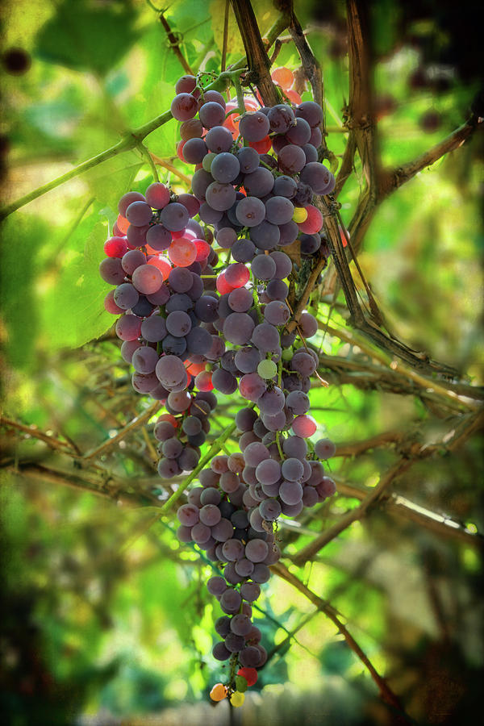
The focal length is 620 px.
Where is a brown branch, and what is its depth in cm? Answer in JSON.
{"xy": [346, 635], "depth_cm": 39.4}
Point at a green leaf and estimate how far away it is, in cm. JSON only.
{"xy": [78, 290], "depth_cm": 28.3}
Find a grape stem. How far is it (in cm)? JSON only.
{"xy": [199, 467], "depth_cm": 30.1}
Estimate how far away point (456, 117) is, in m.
0.32
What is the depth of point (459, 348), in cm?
40.4
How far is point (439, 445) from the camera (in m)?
0.40
